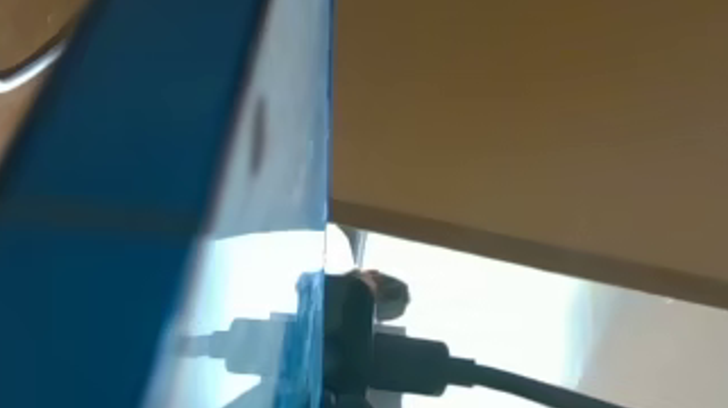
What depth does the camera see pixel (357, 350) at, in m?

0.197 meters.

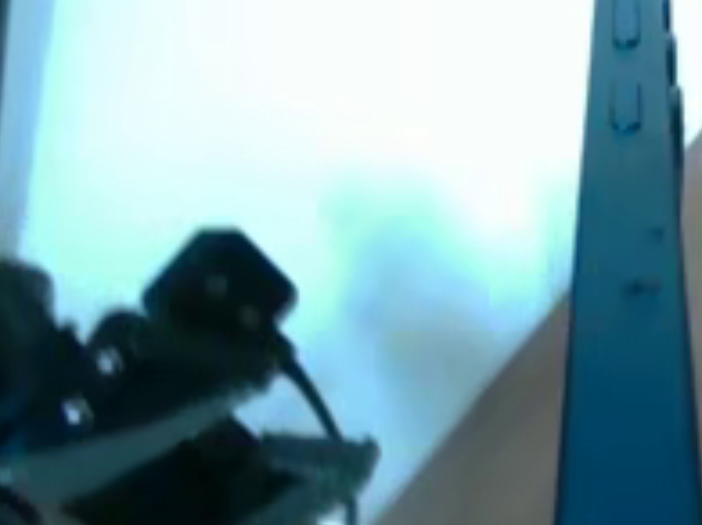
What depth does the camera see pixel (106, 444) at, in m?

0.386 meters.

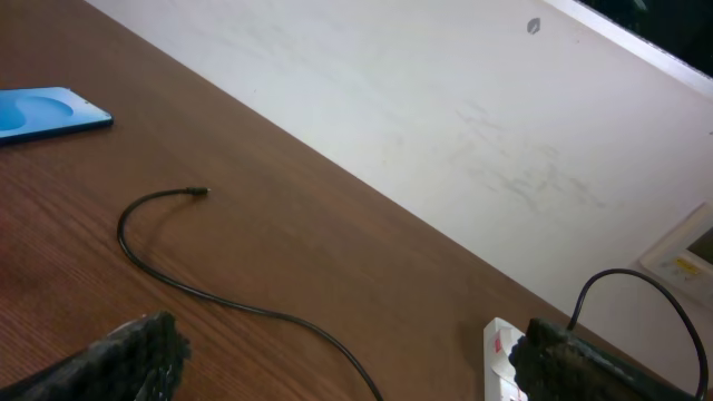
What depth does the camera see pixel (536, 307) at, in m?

0.583 meters.

